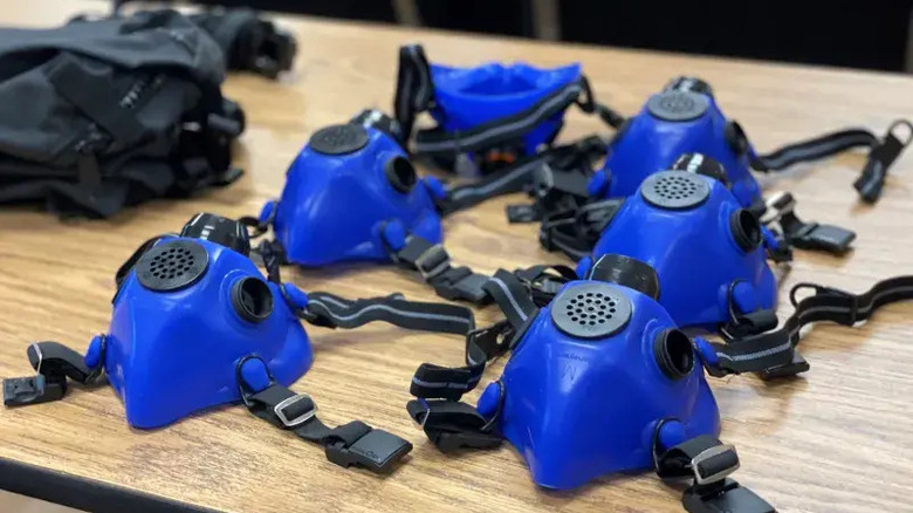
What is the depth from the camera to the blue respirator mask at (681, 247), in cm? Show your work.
Edge pixels: (576, 272), (773, 272)
Actual size across the line of sight ~ 16.8 cm
Size in the image = 773 - 576 = 197 px
Focal length ~ 1050 px
Distance = focal length * actual size / size in the image = 1050 * 16.8 / 197 = 89.5 cm
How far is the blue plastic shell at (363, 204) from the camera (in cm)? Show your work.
Edge pixels: (260, 217), (441, 217)
Actual size across the line of sight ~ 17.6 cm
Size in the image = 441 - 260 = 181 px
Distance = focal length * actual size / size in the image = 1050 * 17.6 / 181 = 102.1 cm
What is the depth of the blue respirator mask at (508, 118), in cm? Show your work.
Edge pixels: (394, 97), (620, 123)
Actual size across the line of sight ~ 26.2 cm
Size in the image = sqrt((620 - 394)**2 + (123 - 97)**2) = 227 px
Distance = focal length * actual size / size in the image = 1050 * 26.2 / 227 = 121.2 cm
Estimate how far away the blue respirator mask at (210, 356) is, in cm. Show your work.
Edge pixels: (5, 379), (411, 450)
Actual size across the line of sight ~ 33.3 cm
Size in the image = sqrt((411 - 5)**2 + (450 - 379)**2) = 412 px
Distance = focal length * actual size / size in the image = 1050 * 33.3 / 412 = 84.9 cm
